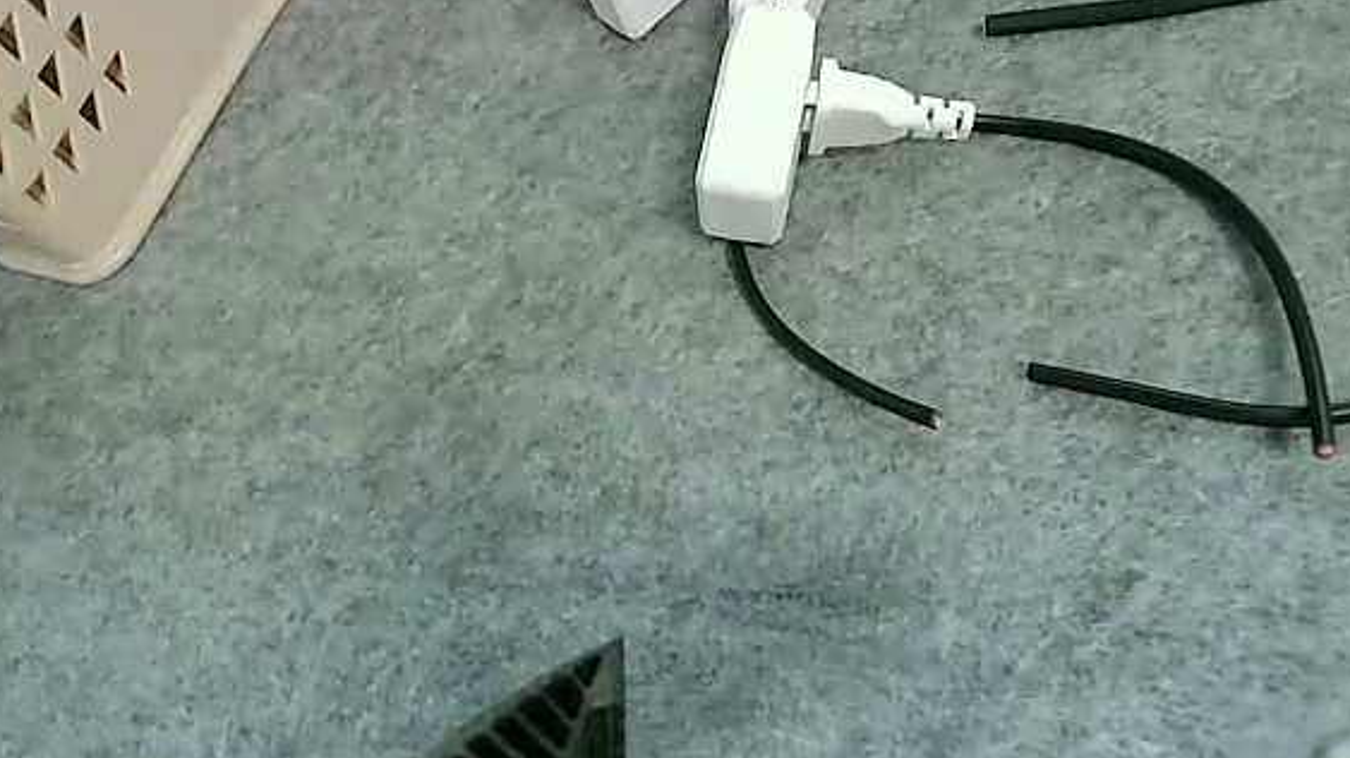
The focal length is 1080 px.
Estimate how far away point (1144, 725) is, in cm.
19.6
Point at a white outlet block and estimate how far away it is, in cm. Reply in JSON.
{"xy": [751, 116], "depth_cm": 24.4}
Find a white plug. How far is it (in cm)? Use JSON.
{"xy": [866, 111], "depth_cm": 25.1}
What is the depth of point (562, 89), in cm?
31.9
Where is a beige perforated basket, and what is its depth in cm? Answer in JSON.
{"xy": [51, 80], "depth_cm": 32.5}
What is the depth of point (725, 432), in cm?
25.2
